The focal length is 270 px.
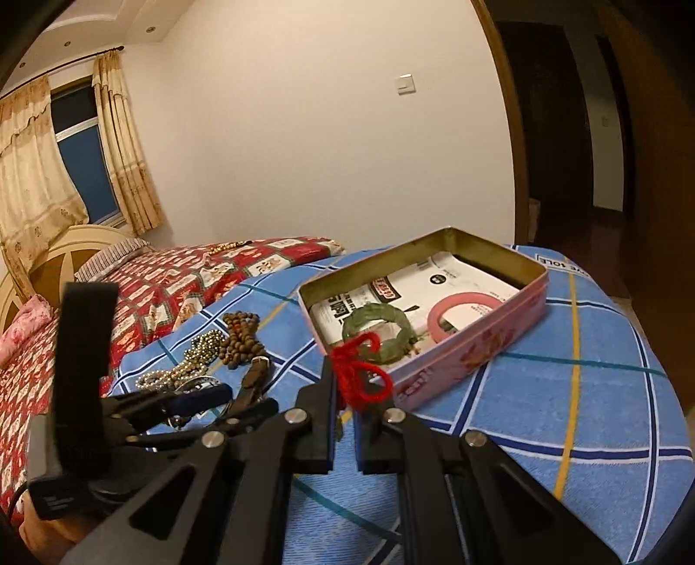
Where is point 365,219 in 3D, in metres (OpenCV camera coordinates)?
(0.145, -0.423, 1.406)

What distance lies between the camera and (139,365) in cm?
25.5

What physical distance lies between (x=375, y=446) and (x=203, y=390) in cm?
16.8

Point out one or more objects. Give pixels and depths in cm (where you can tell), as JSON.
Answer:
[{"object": "pink bangle", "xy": [456, 315]}, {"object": "headboard", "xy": [65, 252]}, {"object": "green bracelet", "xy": [382, 335]}, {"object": "open pink Genji tin", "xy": [474, 348], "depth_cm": 16.2}, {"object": "red yarn cord", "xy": [361, 374]}]

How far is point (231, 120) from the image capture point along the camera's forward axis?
4.626 ft

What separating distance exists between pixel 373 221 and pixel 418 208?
0.27 metres

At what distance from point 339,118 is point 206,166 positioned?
4.057 feet

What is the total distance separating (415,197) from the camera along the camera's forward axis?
3.932ft

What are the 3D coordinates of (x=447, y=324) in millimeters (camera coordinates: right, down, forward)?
(96, 25, 221)

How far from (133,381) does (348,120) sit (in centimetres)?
135.3

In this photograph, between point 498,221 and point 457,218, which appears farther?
point 457,218

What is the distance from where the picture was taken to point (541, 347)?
0.17 m

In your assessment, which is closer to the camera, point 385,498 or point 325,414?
point 325,414

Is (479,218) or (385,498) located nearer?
(385,498)

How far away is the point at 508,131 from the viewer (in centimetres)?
79.4

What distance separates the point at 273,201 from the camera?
164.3cm

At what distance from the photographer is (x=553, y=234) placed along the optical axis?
161.1cm

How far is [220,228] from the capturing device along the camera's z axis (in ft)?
6.84
